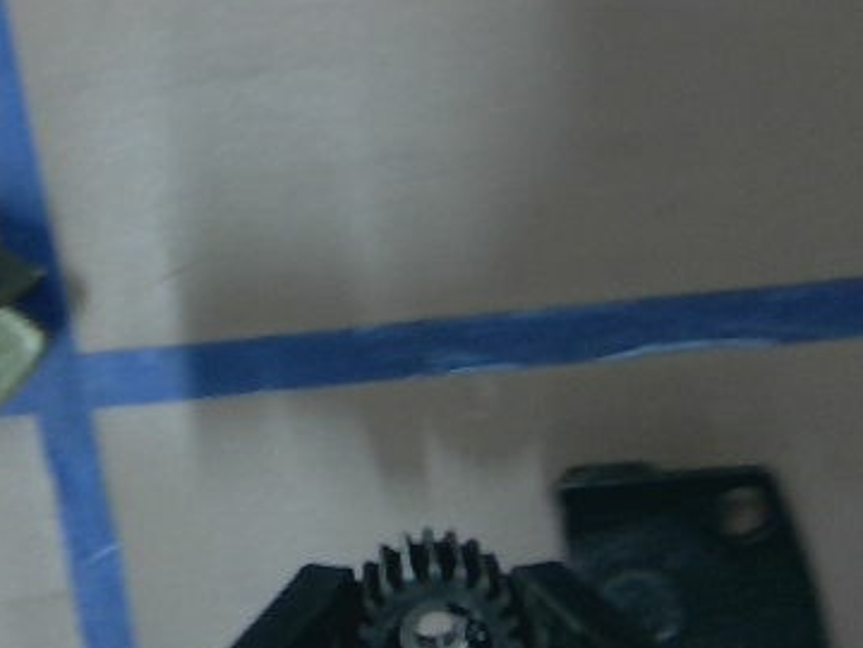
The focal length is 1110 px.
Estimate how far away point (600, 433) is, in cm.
18.4
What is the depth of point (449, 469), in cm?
18.7
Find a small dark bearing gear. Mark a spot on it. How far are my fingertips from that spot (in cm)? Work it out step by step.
Where the fingertips would meet: pixel (427, 606), depth ≈ 16.0 cm
Small dark bearing gear: pixel (439, 637), depth ≈ 14.3 cm
Forward = object depth - fingertip depth = 14.3 - 16.0 = -1.7 cm
Right of the fingertips ≈ 0.0 cm
Down from the fingertips ≈ -0.2 cm
Straight-line distance = √(forward² + right² + down²) = √((-1.7)² + 0.0² + (-0.2)²) = 1.7 cm
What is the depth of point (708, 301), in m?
0.178
